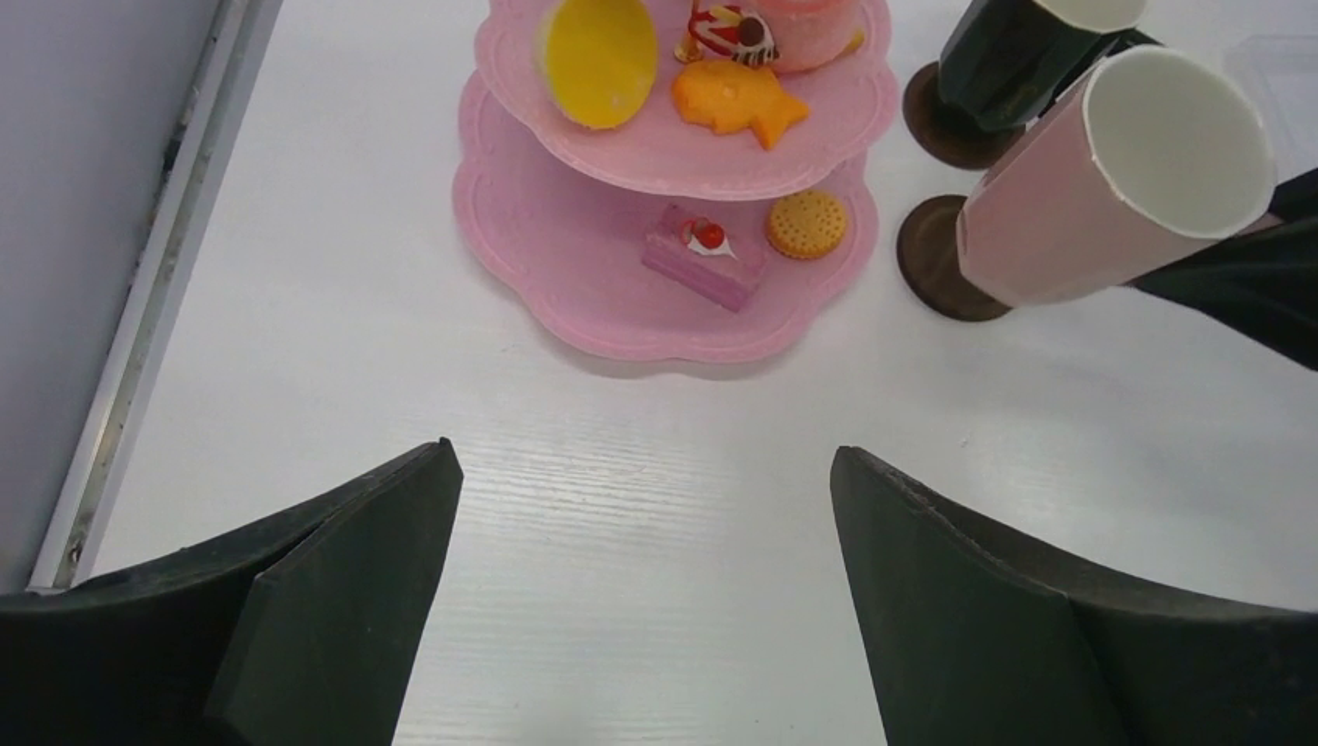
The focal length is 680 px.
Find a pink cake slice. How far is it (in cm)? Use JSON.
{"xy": [725, 278], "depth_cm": 37.5}
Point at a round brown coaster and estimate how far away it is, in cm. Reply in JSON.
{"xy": [927, 237], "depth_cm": 43.4}
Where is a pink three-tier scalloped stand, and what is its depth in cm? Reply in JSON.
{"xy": [564, 190], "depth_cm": 41.0}
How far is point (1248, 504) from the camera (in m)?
0.412
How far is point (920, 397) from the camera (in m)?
0.406
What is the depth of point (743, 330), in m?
0.394
